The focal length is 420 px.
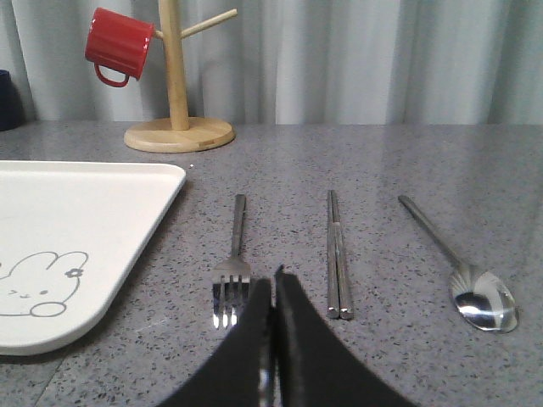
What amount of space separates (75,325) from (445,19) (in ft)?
1.963

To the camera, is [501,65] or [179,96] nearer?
[179,96]

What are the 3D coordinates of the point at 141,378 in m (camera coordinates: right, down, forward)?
(-0.063, 0.091, 0.207)

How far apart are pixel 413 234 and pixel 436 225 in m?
0.029

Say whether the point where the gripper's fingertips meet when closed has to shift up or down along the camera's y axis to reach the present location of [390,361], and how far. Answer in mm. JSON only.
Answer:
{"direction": "down", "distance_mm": 55}

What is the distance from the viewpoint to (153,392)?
19.9cm

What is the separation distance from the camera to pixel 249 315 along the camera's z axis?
0.091 meters

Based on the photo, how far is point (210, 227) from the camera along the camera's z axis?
1.140 feet

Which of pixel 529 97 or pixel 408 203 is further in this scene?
pixel 529 97

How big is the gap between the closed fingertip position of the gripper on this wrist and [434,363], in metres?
0.140

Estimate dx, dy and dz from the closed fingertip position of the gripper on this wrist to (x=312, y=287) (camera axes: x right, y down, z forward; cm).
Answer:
(2.6, 3.0, 15.7)

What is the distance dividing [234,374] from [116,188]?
38.1 cm

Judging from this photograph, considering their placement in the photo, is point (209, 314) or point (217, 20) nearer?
point (209, 314)

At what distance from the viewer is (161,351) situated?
0.223 meters

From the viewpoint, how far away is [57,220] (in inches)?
14.03

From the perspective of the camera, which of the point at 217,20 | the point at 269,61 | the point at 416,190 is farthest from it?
the point at 269,61

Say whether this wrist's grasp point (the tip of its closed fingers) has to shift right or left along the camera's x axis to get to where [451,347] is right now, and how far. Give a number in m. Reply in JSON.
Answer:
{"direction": "right", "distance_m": 0.095}

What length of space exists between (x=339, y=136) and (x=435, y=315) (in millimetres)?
381

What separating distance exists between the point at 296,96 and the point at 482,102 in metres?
0.280

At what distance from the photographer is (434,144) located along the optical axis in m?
0.561

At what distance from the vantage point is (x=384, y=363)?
216 mm

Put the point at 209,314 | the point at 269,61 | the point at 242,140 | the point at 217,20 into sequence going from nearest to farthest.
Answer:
the point at 209,314 → the point at 217,20 → the point at 242,140 → the point at 269,61

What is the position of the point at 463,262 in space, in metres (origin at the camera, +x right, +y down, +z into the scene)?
(0.137, 0.048, 0.295)

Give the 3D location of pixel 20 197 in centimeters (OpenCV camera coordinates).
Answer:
(-23.5, 0.3, 39.9)

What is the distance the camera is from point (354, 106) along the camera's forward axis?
647 mm

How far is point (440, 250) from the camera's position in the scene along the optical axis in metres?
0.316

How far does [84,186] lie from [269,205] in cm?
19.1
